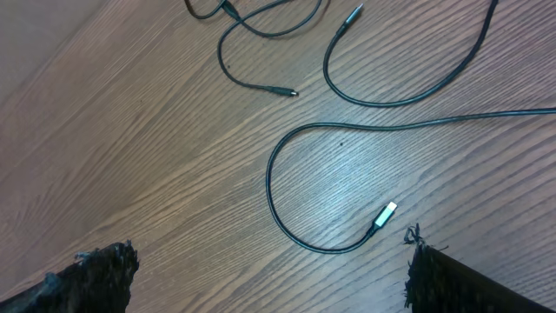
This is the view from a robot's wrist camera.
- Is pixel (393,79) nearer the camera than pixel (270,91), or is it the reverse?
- Pixel (393,79) is closer to the camera.
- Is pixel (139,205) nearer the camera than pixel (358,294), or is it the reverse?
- Pixel (358,294) is closer to the camera.
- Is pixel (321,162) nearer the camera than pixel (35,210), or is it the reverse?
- Pixel (321,162) is closer to the camera.
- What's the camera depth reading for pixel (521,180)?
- 255 millimeters or so.
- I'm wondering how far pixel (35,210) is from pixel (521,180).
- Roughly 713 millimeters.
